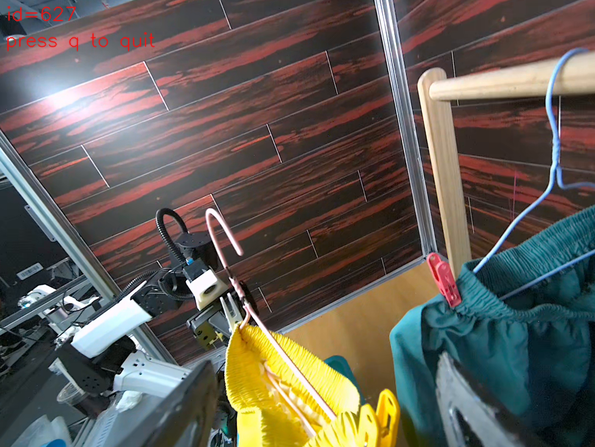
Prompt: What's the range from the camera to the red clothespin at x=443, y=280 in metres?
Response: It's roughly 0.245 metres from the lens.

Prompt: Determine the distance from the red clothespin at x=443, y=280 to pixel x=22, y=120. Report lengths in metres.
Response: Estimated: 0.964 metres.

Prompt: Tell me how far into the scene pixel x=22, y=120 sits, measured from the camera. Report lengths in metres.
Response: 0.692 metres or so.

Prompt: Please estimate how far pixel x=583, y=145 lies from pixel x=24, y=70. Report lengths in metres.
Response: My estimate is 1.145 metres.

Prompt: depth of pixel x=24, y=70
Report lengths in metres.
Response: Looks like 0.663 metres.

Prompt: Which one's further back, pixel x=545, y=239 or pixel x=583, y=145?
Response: Pixel x=583, y=145 is more distant.

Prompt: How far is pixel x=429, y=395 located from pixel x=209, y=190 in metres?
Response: Estimated: 0.719 metres.

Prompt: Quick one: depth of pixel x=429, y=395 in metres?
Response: I'd estimate 0.275 metres.

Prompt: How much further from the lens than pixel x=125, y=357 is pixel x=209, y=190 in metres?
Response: By about 0.223 metres.

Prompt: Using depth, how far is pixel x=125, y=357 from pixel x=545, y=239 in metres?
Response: 0.760 metres

